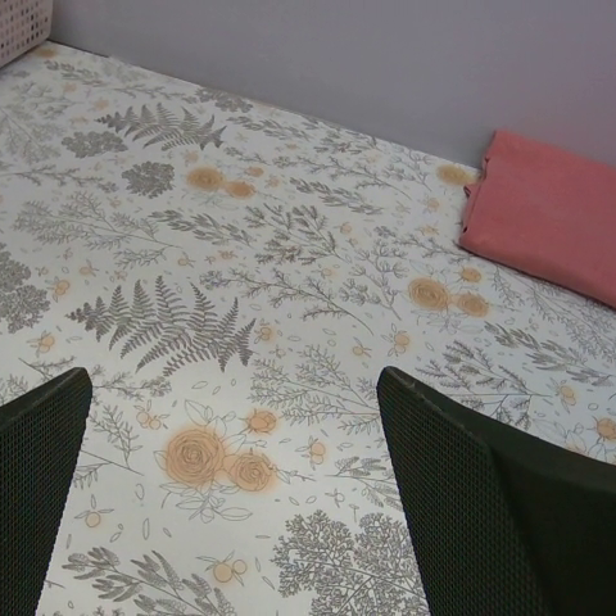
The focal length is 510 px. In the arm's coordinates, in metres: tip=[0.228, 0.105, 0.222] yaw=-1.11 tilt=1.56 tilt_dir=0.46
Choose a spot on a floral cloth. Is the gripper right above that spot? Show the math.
Floral cloth: pixel (227, 253)
Spot straight below the gripper: (213, 561)
Error right in the picture ≈ 0.005 m
Error up in the picture ≈ 0.270 m
Picture right, in the arm's axes = (cos(yaw), sin(yaw)) = (cos(-1.11), sin(-1.11)) = (0.445, -0.896)
Picture up, in the arm's axes = (-sin(yaw), cos(yaw)) = (0.896, 0.445)
Move = error right × picture right + error up × picture up = 0.005 × (0.445, -0.896) + 0.270 × (0.896, 0.445) = (0.244, 0.116) m
New position = tip + move = (0.228, 0.105) + (0.244, 0.116) = (0.472, 0.221) m
Length of the move = √(0.244² + 0.116²) = 0.270 m
Lined up (within 0.02 m)? 0.270 ≥ 0.02, so no
